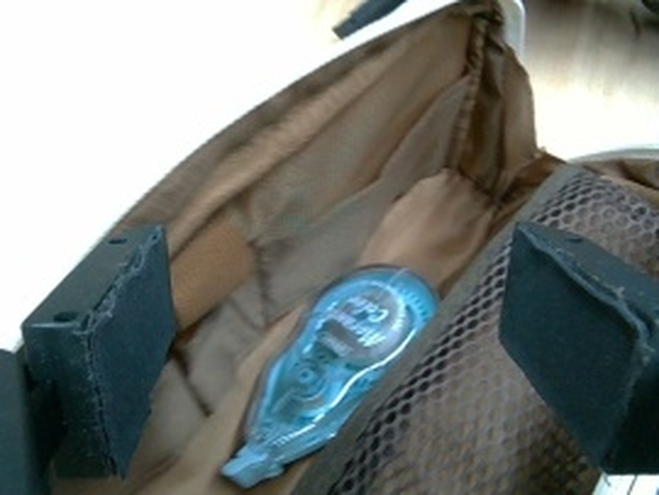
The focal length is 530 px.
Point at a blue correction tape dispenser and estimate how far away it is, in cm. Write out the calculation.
Location: (335, 357)
Edges: (234, 480), (406, 268)
Size in pixels = √((406 - 234)² + (480 - 268)²) = 273 px
Physical size ≈ 9.8 cm
Depth = focal length · physical size / size in pixels = 530 · 9.8 / 273 = 19.0 cm
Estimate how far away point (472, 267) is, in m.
0.168
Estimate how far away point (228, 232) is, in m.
0.125
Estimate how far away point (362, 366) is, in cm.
18.1
